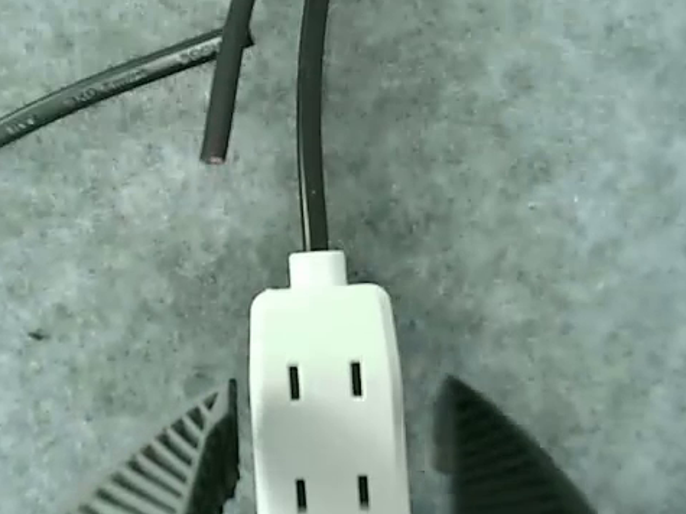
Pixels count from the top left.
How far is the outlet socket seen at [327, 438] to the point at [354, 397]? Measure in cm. 0.9
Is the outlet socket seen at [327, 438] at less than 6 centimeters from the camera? No.
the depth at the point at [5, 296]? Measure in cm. 14.1
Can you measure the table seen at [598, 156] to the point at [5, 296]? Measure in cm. 13.9
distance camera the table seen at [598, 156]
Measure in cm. 15.7
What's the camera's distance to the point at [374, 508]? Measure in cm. 12.5
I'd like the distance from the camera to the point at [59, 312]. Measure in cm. 14.2
